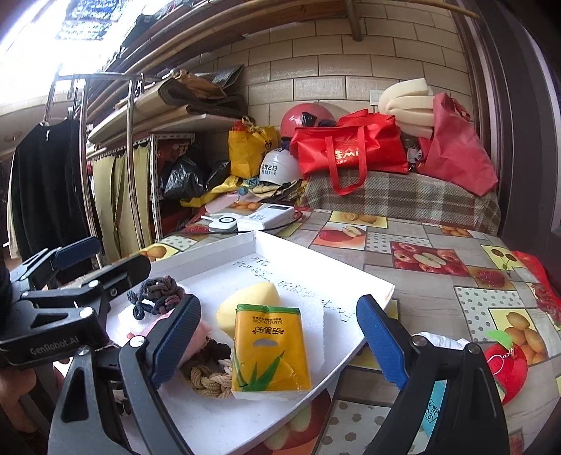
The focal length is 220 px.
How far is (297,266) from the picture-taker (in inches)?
12.16

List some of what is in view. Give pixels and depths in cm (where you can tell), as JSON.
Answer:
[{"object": "sponge", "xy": [249, 300]}, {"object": "yellow tissue pack", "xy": [270, 350], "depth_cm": 13.3}]

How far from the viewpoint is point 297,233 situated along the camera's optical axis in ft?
1.561

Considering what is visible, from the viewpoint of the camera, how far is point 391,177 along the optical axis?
0.616 metres

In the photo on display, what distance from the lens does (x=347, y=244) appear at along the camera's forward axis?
41.5 cm

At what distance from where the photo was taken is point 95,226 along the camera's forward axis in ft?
2.135

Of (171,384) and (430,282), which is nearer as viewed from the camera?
(171,384)

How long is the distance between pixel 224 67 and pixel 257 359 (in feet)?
4.933

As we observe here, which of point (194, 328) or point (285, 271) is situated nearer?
point (194, 328)

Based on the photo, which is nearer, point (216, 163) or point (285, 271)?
point (285, 271)

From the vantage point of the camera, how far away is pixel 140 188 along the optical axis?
0.952 metres

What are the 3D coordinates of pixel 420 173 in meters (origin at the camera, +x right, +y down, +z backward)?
(0.526, -0.233, -0.645)

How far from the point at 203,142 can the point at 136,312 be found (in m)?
1.206

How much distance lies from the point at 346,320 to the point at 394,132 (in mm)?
672

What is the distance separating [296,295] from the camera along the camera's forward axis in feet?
0.877

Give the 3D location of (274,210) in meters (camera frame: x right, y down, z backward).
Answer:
(-0.010, -0.064, -0.514)

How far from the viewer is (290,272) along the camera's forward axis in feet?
1.030

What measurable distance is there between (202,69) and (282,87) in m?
0.655
